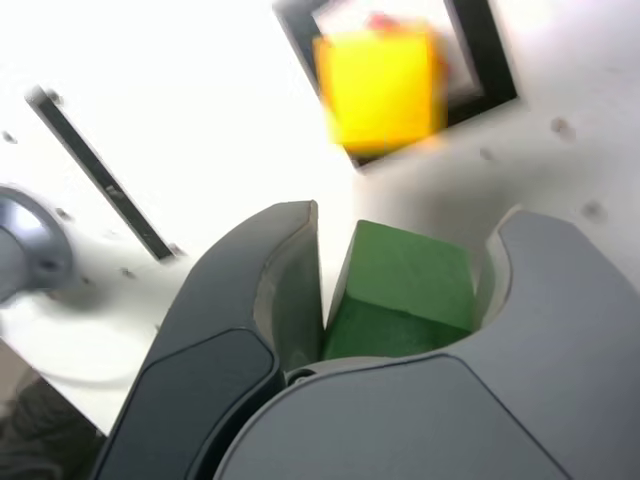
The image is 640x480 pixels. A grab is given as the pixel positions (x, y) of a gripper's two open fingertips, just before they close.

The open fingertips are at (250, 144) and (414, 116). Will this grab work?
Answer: No

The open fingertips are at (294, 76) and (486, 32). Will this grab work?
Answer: Yes

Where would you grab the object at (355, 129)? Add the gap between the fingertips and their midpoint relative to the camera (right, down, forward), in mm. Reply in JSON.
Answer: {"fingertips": [[316, 89], [464, 73]], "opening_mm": 62, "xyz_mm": [30, -68, 166]}

